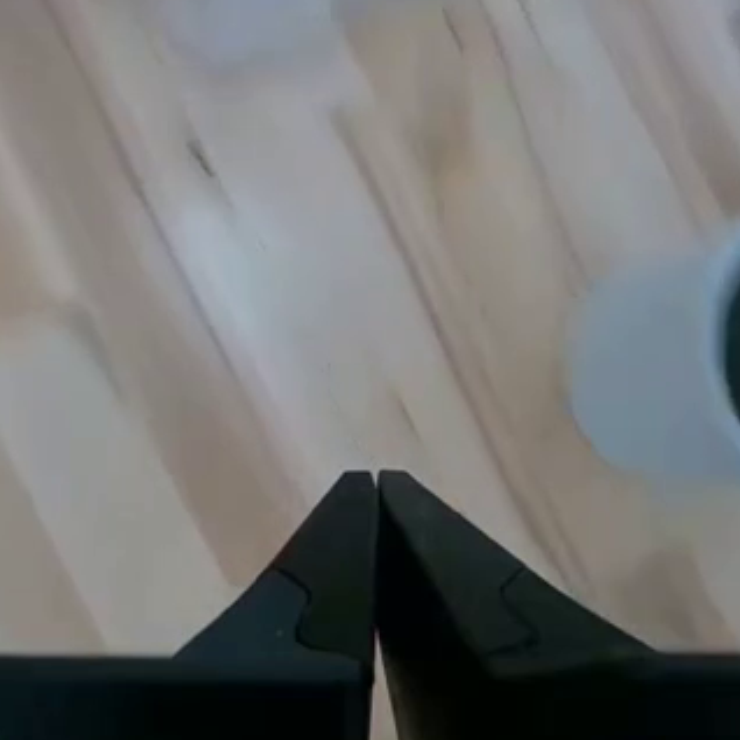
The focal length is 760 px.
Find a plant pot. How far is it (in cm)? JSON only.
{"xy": [703, 403], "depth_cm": 23.7}
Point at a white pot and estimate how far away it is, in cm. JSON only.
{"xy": [648, 380], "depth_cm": 26.0}
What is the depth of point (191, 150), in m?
0.270
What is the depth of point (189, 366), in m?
0.265
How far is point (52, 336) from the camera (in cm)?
25.3
